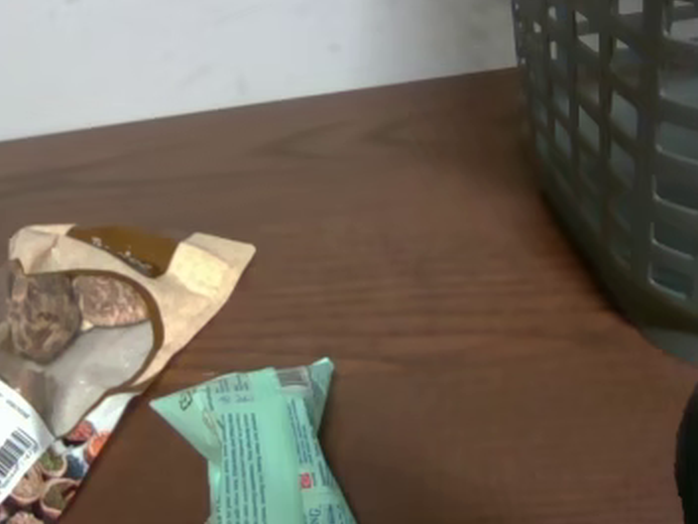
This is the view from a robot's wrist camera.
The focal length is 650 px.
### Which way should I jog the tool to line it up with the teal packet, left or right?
Left

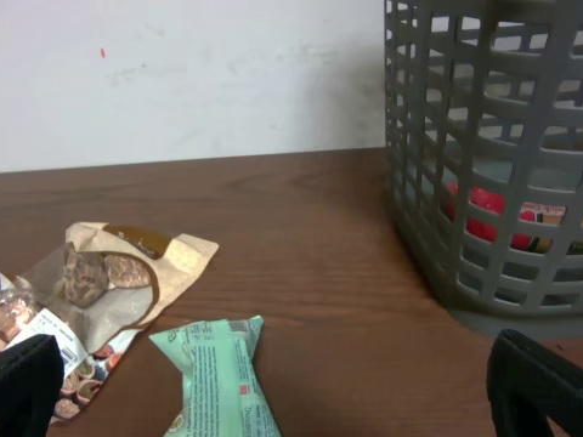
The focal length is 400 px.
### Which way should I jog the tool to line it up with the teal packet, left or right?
Left

